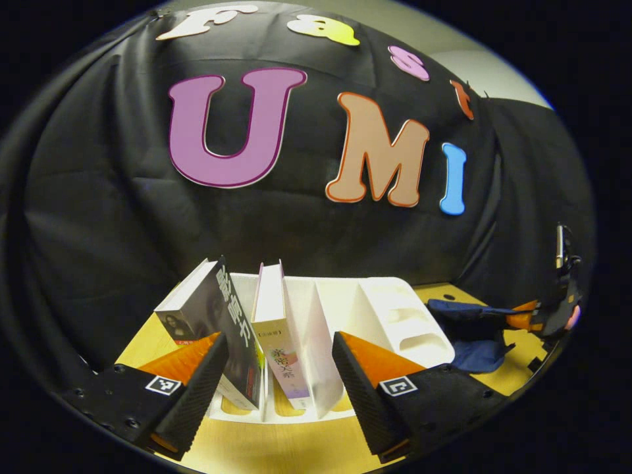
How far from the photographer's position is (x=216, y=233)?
17.61 inches

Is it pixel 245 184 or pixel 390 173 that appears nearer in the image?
pixel 245 184

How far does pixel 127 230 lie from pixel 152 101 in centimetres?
36.6

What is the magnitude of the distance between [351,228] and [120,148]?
0.620m

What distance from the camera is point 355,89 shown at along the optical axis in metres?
0.384

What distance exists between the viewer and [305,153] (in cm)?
41.1

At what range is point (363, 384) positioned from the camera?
75 millimetres

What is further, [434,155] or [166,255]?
[434,155]

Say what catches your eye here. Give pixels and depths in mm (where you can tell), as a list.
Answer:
- white bookshelf (375,309): 301 mm
- schoolbag (467,329)

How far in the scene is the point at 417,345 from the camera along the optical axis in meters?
0.254

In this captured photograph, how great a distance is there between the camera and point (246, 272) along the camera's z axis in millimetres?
513

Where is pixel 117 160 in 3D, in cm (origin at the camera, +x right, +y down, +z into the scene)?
(-44.2, -20.9, 28.9)

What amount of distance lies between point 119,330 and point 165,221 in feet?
1.397

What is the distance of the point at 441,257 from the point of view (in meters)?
0.685

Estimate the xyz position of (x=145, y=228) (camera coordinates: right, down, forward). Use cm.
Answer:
(-41.0, -2.6, 39.0)

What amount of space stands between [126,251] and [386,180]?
698 mm

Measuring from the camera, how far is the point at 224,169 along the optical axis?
0.372m

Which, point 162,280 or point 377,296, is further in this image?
point 162,280
